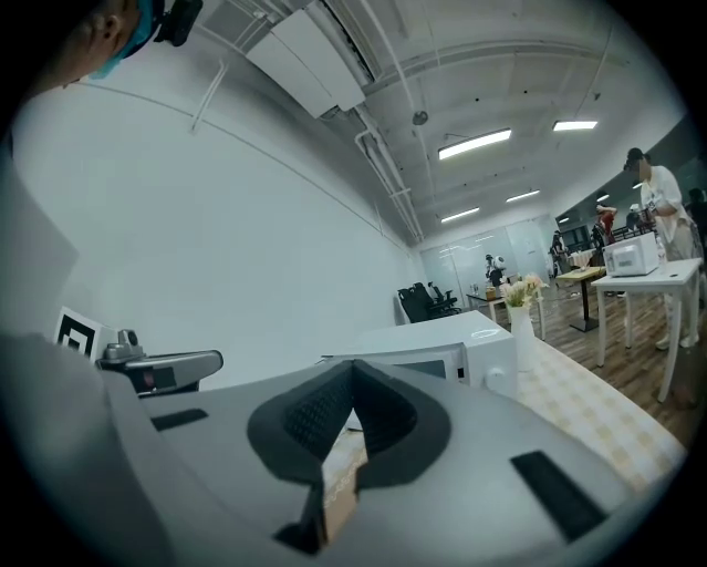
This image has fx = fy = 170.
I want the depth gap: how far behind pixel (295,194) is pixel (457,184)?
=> around 2.88 m
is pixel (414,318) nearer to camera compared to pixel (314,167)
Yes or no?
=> no
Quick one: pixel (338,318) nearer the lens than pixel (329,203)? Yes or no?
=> yes
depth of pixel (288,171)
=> around 1.00 m
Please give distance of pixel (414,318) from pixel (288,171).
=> around 2.13 m
